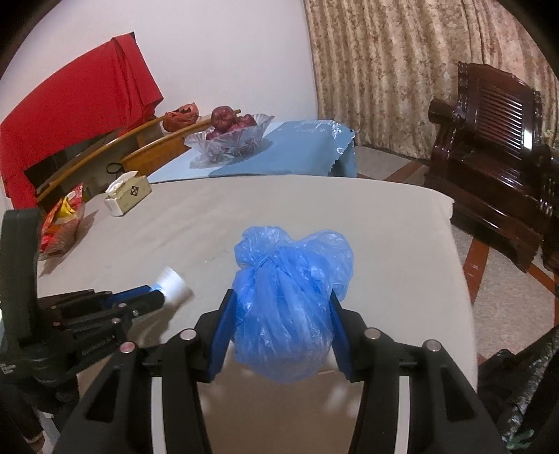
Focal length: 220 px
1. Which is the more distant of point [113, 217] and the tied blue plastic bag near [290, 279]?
Point [113, 217]
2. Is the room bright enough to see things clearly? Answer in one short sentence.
Yes, the room is well lit and things are easy to see.
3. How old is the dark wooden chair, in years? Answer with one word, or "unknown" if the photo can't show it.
Unknown
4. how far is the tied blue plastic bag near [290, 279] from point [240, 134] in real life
47.4 cm
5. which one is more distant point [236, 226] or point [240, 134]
Point [240, 134]
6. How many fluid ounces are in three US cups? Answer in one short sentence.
Three US cups make 24 US fluid ounces.
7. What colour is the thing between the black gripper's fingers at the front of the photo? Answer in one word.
Blue
